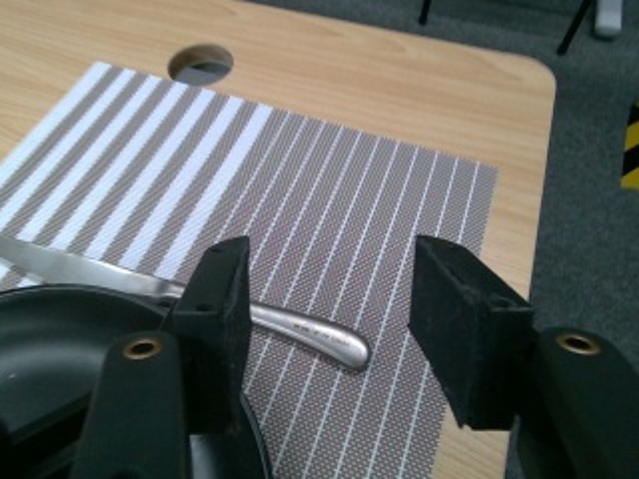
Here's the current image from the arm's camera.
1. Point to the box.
Not visible.
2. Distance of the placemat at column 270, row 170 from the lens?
Roughly 27.1 centimeters.
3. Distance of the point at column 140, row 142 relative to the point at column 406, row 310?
Roughly 20.0 centimeters.
